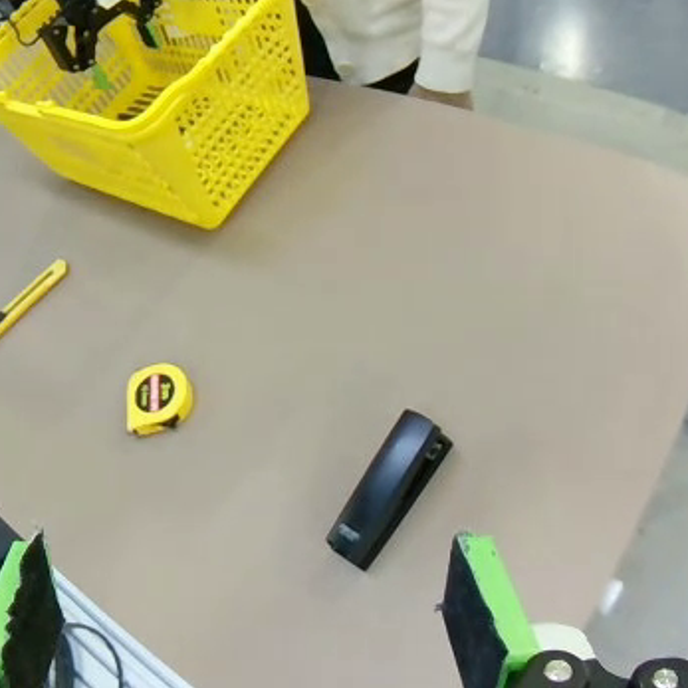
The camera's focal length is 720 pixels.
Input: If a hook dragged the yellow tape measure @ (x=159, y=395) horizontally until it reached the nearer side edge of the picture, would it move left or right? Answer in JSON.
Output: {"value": "left"}
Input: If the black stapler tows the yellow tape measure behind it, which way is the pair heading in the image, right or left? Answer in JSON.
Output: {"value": "right"}
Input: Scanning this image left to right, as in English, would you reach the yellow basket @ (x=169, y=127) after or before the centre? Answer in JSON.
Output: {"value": "before"}
